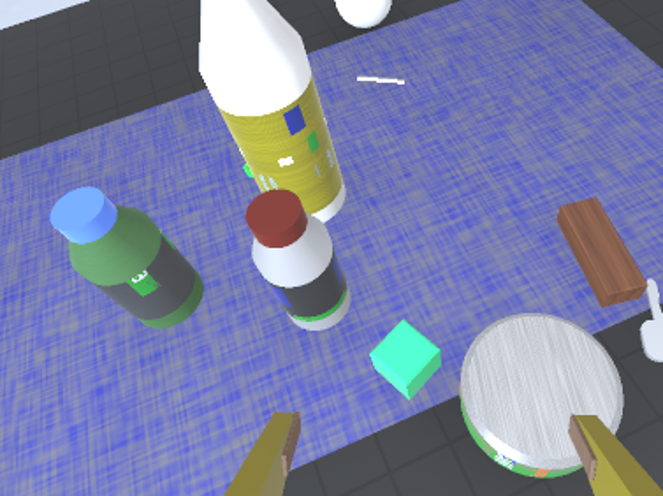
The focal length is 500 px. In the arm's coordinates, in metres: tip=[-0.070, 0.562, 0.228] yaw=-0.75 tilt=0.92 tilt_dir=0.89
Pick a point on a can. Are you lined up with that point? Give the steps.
Can: pixel (537, 391)
Going straight down, the gripper lands at: (444, 489)
Error right in the picture ≈ 0.052 m
Error up in the picture ≈ 0.043 m
Picture right, in the arm's axes = (cos(yaw), sin(yaw)) = (cos(-0.75), sin(-0.75)) = (0.732, -0.682)
Picture up, in the arm's axes = (-sin(yaw), cos(yaw)) = (0.682, 0.732)
Move = error right · picture right + error up · picture up = 0.052 · (0.732, -0.682) + 0.043 · (0.682, 0.732) = (0.067, -0.004) m
Target = tip + move = (-0.070, 0.562) + (0.067, -0.004) = (-0.003, 0.558) m
Length of the move = √(0.067² + (-0.004)²) = 0.067 m
Lined up (within 0.02 m)? 0.067 ≥ 0.02, so no
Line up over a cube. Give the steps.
Cube: pixel (407, 359)
Going straight down, the gripper lands at: (444, 489)
Error right in the picture ≈ -0.018 m
Error up in the picture ≈ 0.064 m
Picture right, in the arm's axes = (cos(yaw), sin(yaw)) = (cos(-0.75), sin(-0.75)) = (0.732, -0.682)
Picture up, in the arm's axes = (-sin(yaw), cos(yaw)) = (0.682, 0.732)
Move = error right · picture right + error up · picture up = -0.018 · (0.732, -0.682) + 0.064 · (0.682, 0.732) = (0.030, 0.059) m
Target = tip + move = (-0.070, 0.562) + (0.030, 0.059) = (-0.040, 0.621) m
Length of the move = √(0.030² + 0.059²) = 0.066 m
Already lined up (within 0.02 m)? 0.066 ≥ 0.02, so no
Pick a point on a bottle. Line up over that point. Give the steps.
Bottle: pixel (298, 261)
Going straight down, the gripper lands at: (444, 489)
Error right in the picture ≈ -0.073 m
Error up in the picture ≈ 0.102 m
Picture right, in the arm's axes = (cos(yaw), sin(yaw)) = (cos(-0.75), sin(-0.75)) = (0.732, -0.682)
Picture up, in the arm's axes = (-sin(yaw), cos(yaw)) = (0.682, 0.732)
Move = error right · picture right + error up · picture up = -0.073 · (0.732, -0.682) + 0.102 · (0.682, 0.732) = (0.016, 0.124) m
Target = tip + move = (-0.070, 0.562) + (0.016, 0.124) = (-0.054, 0.686) m
Length of the move = √(0.016² + 0.124²) = 0.125 m
Already lined up (within 0.02 m)? 0.125 ≥ 0.02, so no
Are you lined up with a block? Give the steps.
Block: pixel (600, 252)
Going straight down, the gripper lands at: (444, 489)
Error right in the picture ≈ 0.107 m
Error up in the picture ≈ 0.136 m
Picture right, in the arm's axes = (cos(yaw), sin(yaw)) = (cos(-0.75), sin(-0.75)) = (0.732, -0.682)
Picture up, in the arm's axes = (-sin(yaw), cos(yaw)) = (0.682, 0.732)
Move = error right · picture right + error up · picture up = 0.107 · (0.732, -0.682) + 0.136 · (0.682, 0.732) = (0.171, 0.027) m
Target = tip + move = (-0.070, 0.562) + (0.171, 0.027) = (0.101, 0.589) m
Length of the move = √(0.171² + 0.027²) = 0.173 m
Lined up (within 0.02 m)? 0.173 ≥ 0.02, so no
